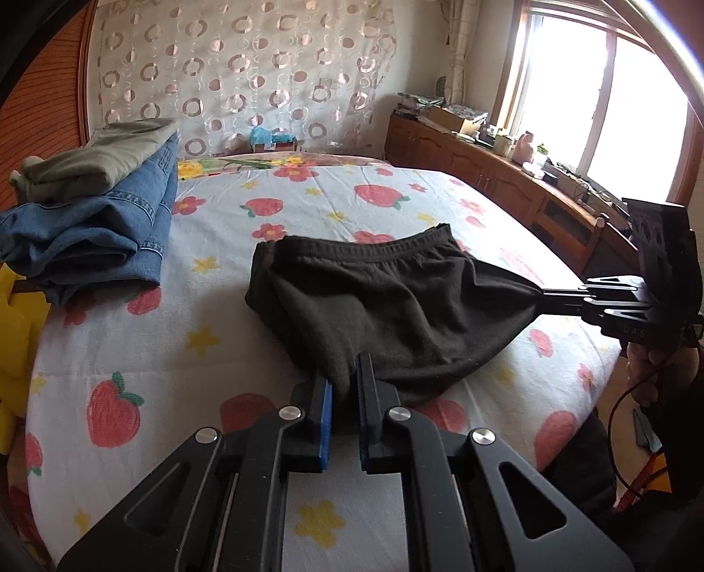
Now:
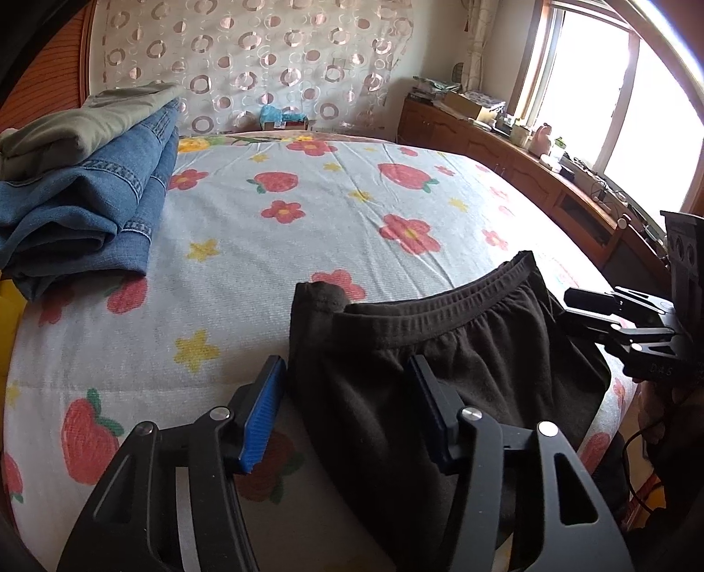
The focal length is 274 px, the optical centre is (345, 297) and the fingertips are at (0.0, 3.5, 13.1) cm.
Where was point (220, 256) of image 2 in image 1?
[219, 269]
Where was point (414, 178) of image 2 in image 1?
[387, 197]
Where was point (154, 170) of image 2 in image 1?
[162, 198]
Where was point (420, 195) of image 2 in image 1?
[391, 212]
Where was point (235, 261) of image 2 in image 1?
[231, 273]
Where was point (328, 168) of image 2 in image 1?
[309, 192]
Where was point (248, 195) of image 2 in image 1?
[240, 219]
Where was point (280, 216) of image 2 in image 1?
[268, 236]
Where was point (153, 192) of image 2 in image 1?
[162, 217]
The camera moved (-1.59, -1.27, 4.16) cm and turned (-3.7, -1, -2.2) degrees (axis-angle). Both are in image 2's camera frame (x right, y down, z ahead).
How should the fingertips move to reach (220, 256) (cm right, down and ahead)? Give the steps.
In image 1: (219, 269)
Lens distortion: small
With the camera's turn undone = (219, 269) rotated by (3.7, 1, 2.2) degrees = (225, 247)
Parallax in y = 247 - 256 = -9 px, too small to triangulate
Depth by eye ~ 16.8 cm
Right of the camera ~ -8.3 cm
Down from the camera ~ -2.7 cm
Offset = (right, down, depth) - fingertips = (-8.3, -2.7, 16.8) - (0.0, 3.5, 13.1) = (-8.3, -6.2, 3.7) cm
Would the fingertips close on that exact spot? no
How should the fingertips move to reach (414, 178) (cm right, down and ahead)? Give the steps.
In image 1: (387, 197)
Lens distortion: too large to triangulate
Depth by eye ~ 30.5 cm
Right of the camera ~ 8.5 cm
Down from the camera ~ -14.5 cm
Offset = (right, down, depth) - fingertips = (8.5, -14.5, 30.5) - (0.0, 3.5, 13.1) = (8.5, -18.0, 17.4) cm
Would the fingertips close on that exact spot? no
